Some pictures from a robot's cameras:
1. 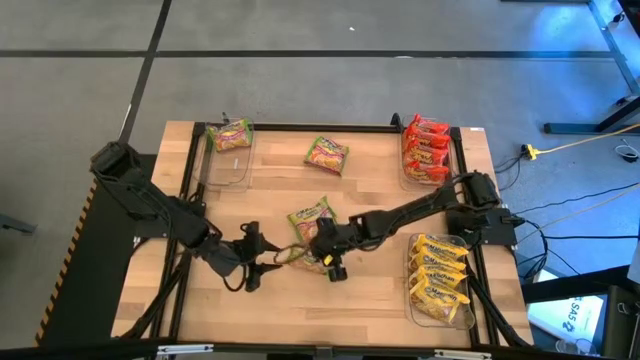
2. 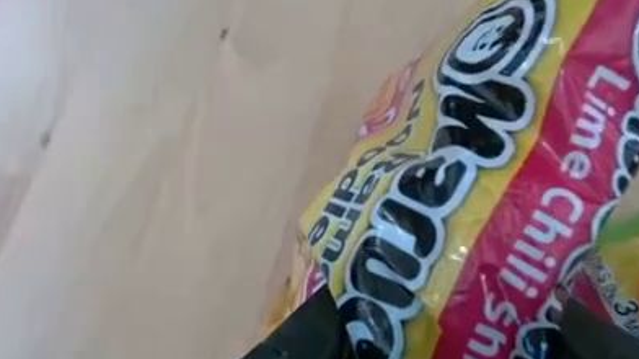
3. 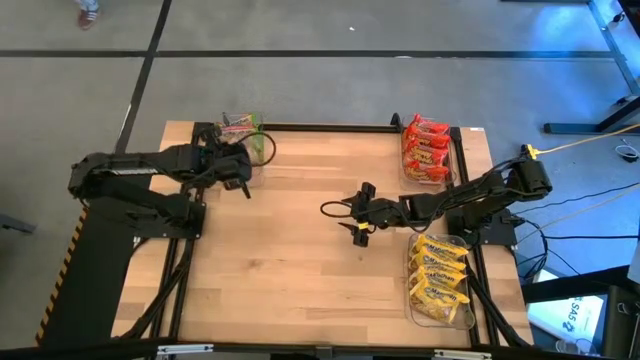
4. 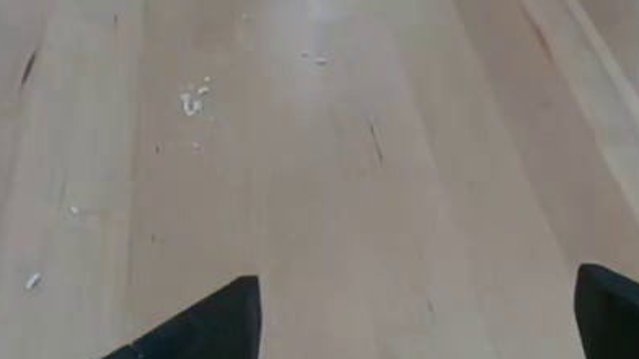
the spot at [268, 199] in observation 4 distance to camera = 234 millimetres.
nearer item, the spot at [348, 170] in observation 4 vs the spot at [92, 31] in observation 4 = The spot at [348, 170] in observation 4.
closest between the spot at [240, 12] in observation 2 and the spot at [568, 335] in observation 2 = The spot at [568, 335] in observation 2.
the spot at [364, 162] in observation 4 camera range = 251 millimetres.
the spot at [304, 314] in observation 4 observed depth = 203 millimetres.
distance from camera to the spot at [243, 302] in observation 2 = 169 millimetres.
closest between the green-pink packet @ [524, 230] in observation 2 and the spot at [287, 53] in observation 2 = The green-pink packet @ [524, 230] in observation 2.
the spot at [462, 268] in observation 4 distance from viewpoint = 221 millimetres.
